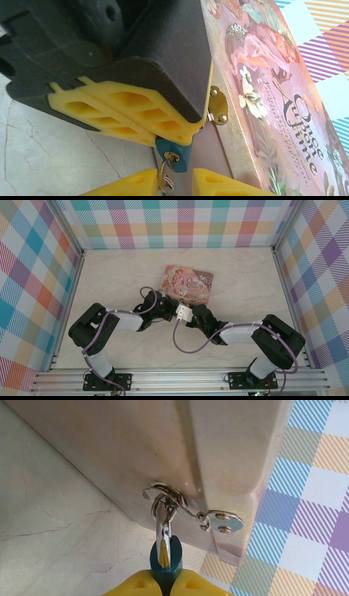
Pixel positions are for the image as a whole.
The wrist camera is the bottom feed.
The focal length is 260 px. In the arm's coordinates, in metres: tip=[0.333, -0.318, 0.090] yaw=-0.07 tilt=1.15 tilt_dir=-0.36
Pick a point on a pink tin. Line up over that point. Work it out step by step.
Pink tin: at (156, 410)
Spot straight below the gripper: (28, 526)
Error right in the image ~ 0.008 m
Error up in the image ~ 0.062 m
Image right, in the arm's axes = (cos(yaw), sin(yaw)) = (cos(-0.07), sin(-0.07)) = (0.998, -0.070)
Image up, in the arm's axes = (-sin(yaw), cos(yaw)) = (0.070, 0.998)
Move = error right * image right + error up * image up = 0.008 * (0.998, -0.070) + 0.062 * (0.070, 0.998) = (0.012, 0.061) m
Target = tip + move = (0.333, -0.318) + (0.012, 0.061) = (0.345, -0.257) m
Length of the move = sqrt(0.012**2 + 0.061**2) = 0.062 m
Lined up before the move (within 0.02 m)? 0.062 >= 0.02, so no
